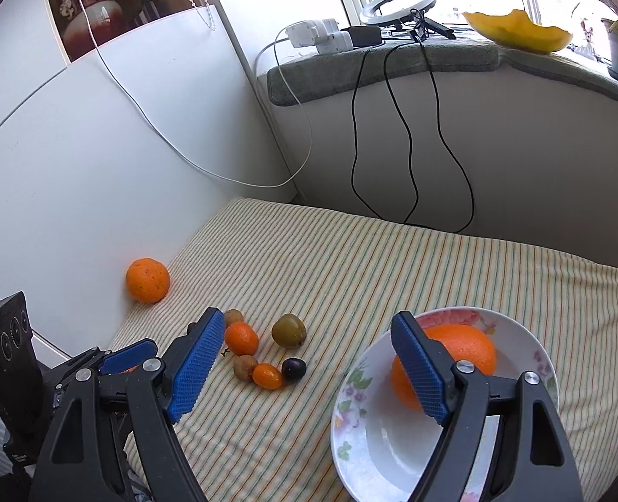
Q1. Pixel (329,352) to pixel (407,325), how far? Give it in cm. Format: JSON
A1. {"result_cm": 15.6}

Q2. Say whether pixel (458,100) is located less than 10 cm from the camera that shot this. Format: JSON
A2. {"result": false}

Q3. what depth is pixel (144,108) at
Give it in cm. Format: JSON
A3. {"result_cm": 31.0}

